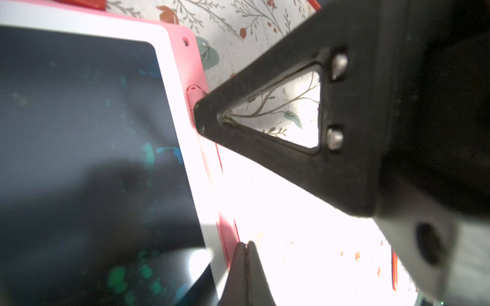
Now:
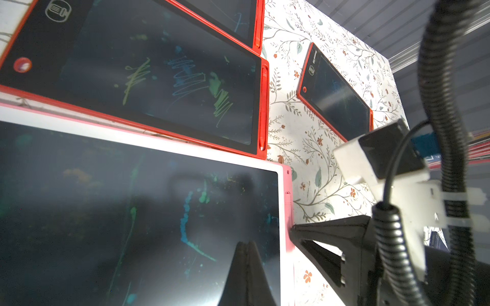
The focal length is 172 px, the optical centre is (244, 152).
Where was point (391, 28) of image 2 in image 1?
out of view
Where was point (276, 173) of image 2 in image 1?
[149, 45]
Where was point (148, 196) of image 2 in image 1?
out of view
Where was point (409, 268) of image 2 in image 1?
moved
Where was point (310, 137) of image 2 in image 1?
out of view
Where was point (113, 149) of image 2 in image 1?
out of view
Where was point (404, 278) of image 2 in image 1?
moved
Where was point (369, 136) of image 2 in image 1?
moved
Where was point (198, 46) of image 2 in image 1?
out of view
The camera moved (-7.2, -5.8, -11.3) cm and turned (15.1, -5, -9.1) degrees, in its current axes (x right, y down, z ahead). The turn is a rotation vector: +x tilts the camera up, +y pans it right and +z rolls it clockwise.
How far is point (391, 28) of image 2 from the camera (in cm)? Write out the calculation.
Same point in image 1: out of view, so can't triangulate
Depth ~ 50.0 cm
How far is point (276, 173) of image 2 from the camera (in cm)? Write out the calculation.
Same point in image 1: (149, 45)
Lens distortion: small, but non-square pixels can throw off triangulation
Depth ~ 21.4 cm
